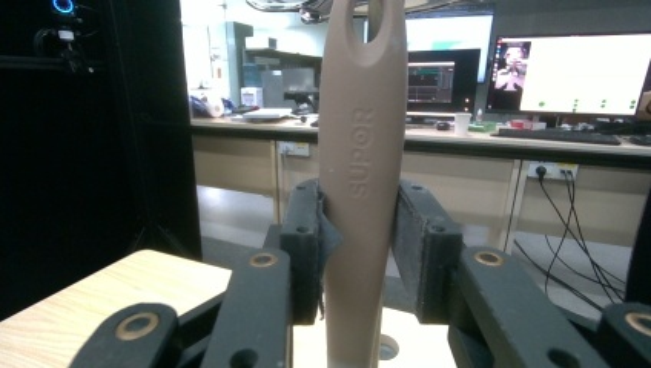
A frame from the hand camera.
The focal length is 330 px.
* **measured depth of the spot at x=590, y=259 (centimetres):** 165.5
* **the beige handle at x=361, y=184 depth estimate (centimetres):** 9.4
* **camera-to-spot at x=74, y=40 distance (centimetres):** 116.8
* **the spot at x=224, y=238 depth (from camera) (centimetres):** 204.5
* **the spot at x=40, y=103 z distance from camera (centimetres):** 113.4
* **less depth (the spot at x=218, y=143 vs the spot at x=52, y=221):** spot at x=52, y=221
